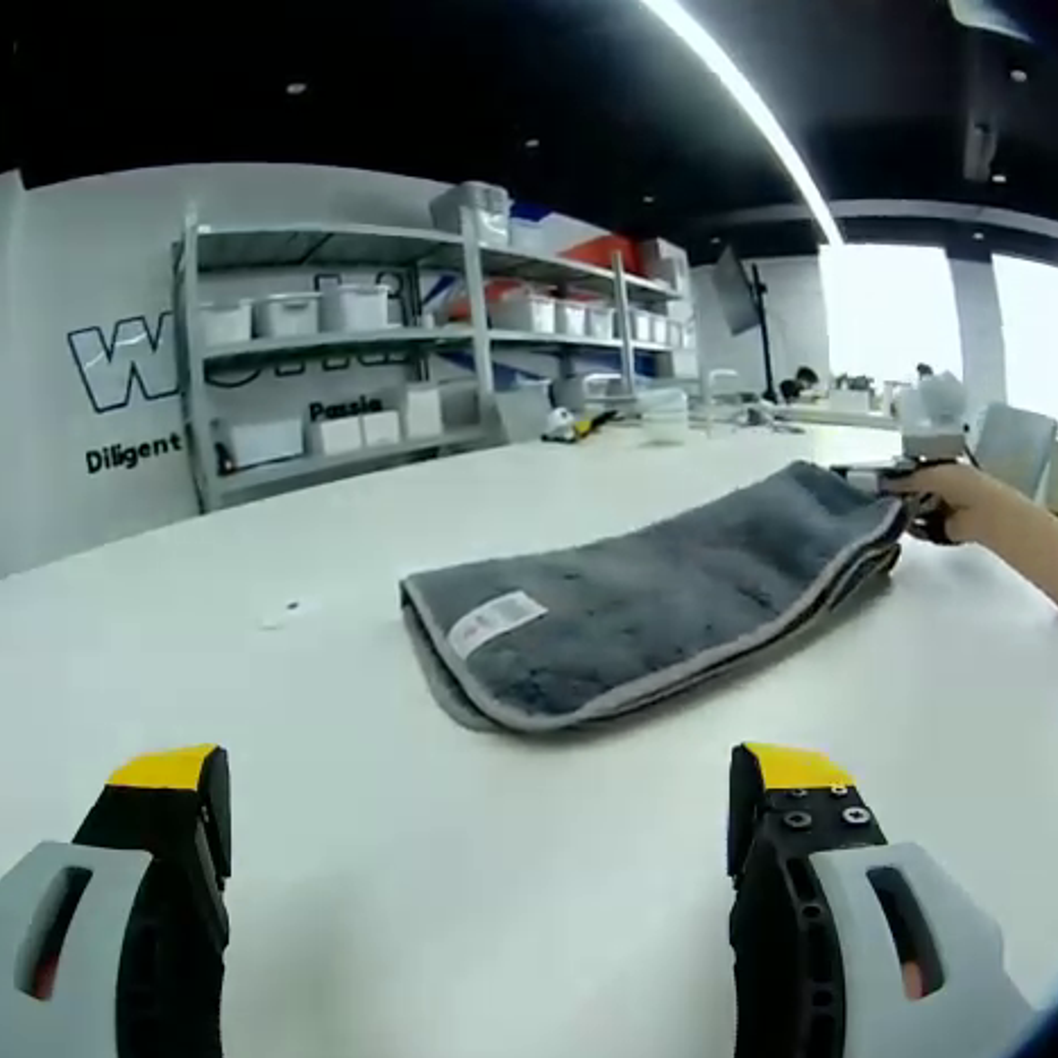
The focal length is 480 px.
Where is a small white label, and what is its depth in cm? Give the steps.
Pixel: (497, 619)
Edges: (448, 644), (531, 598)
Apparent size = sqrt((531 - 448)^2 + (644 - 598)^2) = 95 px
True size: about 5.1 cm
Depth = focal length * true size / apparent size = 480 * 5.1 / 95 = 25.8 cm
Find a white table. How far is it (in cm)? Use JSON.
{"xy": [195, 678], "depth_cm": 25.3}
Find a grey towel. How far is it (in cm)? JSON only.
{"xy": [662, 592], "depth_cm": 24.5}
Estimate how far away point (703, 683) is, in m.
0.208
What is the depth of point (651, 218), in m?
3.875
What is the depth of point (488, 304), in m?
2.975
